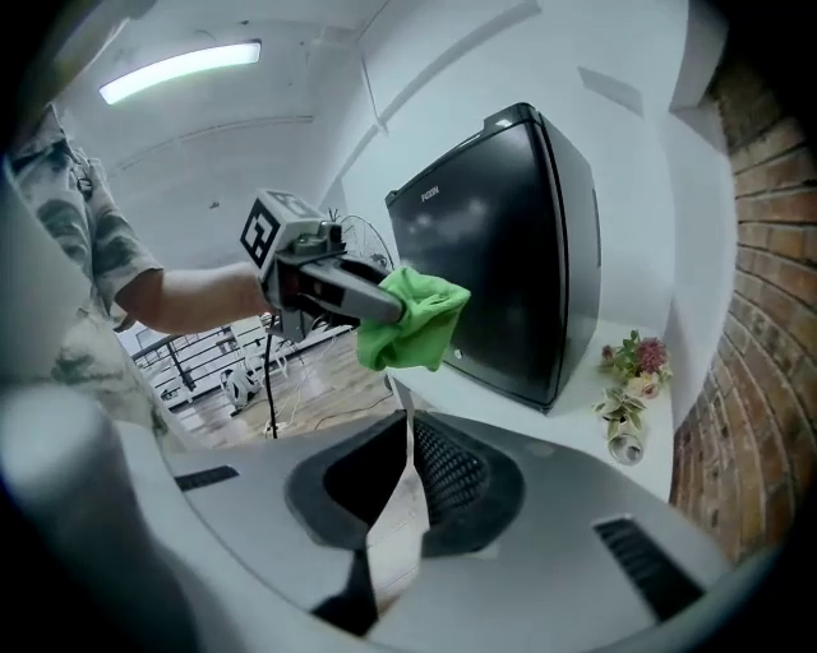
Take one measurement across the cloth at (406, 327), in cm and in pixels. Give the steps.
Real size ~ 9.6 cm
Endpoints: (390, 368), (429, 276)
Size in pixels = sqrt((429 - 390)**2 + (368 - 276)**2) = 100 px
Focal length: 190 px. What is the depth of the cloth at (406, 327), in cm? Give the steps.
Distance from the camera = focal length * real size / size in pixels = 190 * 9.6 / 100 = 18.2 cm
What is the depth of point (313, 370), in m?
2.245
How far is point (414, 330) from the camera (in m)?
0.176
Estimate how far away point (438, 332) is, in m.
0.184
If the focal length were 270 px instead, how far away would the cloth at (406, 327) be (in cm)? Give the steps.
Distance from the camera = focal length * real size / size in pixels = 270 * 9.6 / 100 = 25.9 cm
